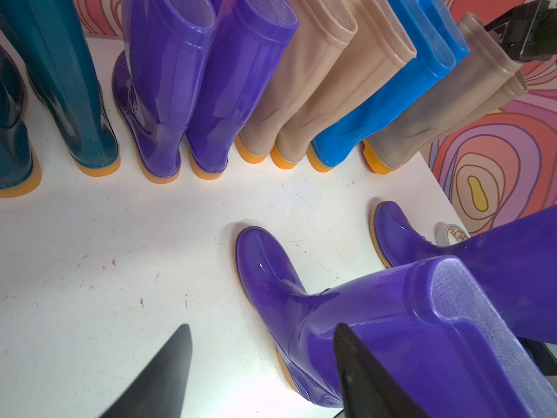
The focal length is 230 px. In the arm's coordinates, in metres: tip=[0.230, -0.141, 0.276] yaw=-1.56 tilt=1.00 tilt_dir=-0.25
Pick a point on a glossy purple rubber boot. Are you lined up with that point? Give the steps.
Glossy purple rubber boot: at (529, 260)
Spot straight below the gripper: (189, 336)
Error right in the picture ≈ 0.390 m
Error up in the picture ≈ 0.078 m
Picture right, in the arm's axes = (cos(yaw), sin(yaw)) = (cos(-1.56), sin(-1.56)) = (0.011, -1.000)
Picture up, in the arm's axes = (-sin(yaw), cos(yaw)) = (1.000, 0.011)
Move = error right · picture right + error up · picture up = 0.390 · (0.011, -1.000) + 0.078 · (1.000, 0.011) = (0.082, -0.389) m
Goal = tip + move = (0.230, -0.141) + (0.082, -0.389) = (0.312, -0.530) m
Distance to move = √(0.082² + (-0.389)²) = 0.398 m
Lined up (within 0.02 m)? 0.398 ≥ 0.02, so no
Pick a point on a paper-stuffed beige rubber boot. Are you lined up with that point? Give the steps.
Paper-stuffed beige rubber boot: at (327, 23)
Spot straight below the gripper: (189, 336)
Error right in the picture ≈ 0.069 m
Error up in the picture ≈ 0.257 m
Picture right, in the arm's axes = (cos(yaw), sin(yaw)) = (cos(-1.56), sin(-1.56)) = (0.011, -1.000)
Picture up, in the arm's axes = (-sin(yaw), cos(yaw)) = (1.000, 0.011)
Move = error right · picture right + error up · picture up = 0.069 · (0.011, -1.000) + 0.257 · (1.000, 0.011) = (0.258, -0.066) m
Goal = tip + move = (0.230, -0.141) + (0.258, -0.066) = (0.488, -0.207) m
Distance to move = √(0.258² + (-0.066)²) = 0.266 m
Lined up (within 0.02 m)? 0.266 ≥ 0.02, so no
